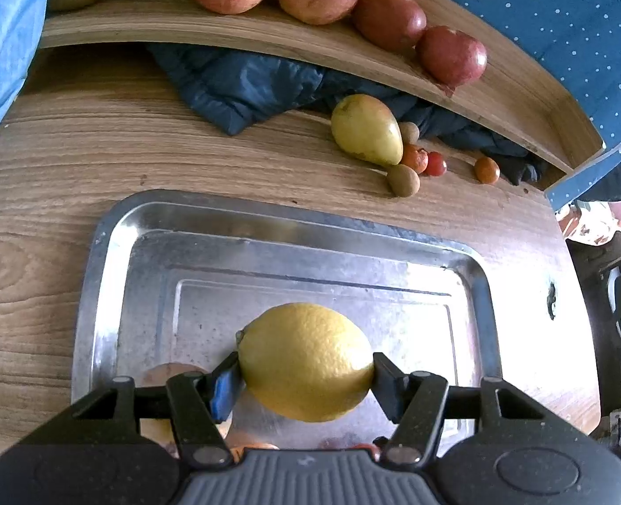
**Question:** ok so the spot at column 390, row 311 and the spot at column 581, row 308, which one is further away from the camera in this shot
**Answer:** the spot at column 581, row 308

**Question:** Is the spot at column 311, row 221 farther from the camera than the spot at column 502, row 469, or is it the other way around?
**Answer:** the spot at column 311, row 221

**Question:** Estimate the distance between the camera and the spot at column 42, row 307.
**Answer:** about 142 millimetres

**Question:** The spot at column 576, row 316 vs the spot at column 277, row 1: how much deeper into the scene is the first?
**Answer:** about 91 millimetres

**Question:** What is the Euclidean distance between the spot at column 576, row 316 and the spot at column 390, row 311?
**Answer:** about 321 millimetres

